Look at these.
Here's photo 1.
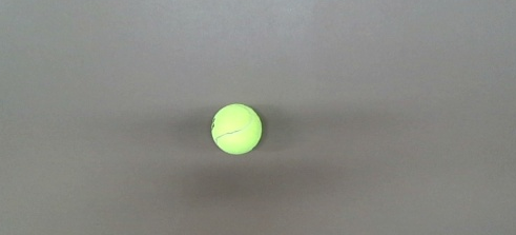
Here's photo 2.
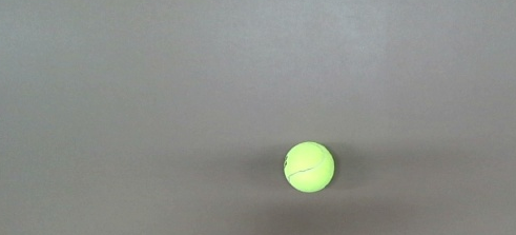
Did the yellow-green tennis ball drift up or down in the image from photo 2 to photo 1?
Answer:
Up.
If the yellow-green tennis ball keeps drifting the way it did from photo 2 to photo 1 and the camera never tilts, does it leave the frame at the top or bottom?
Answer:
Top.
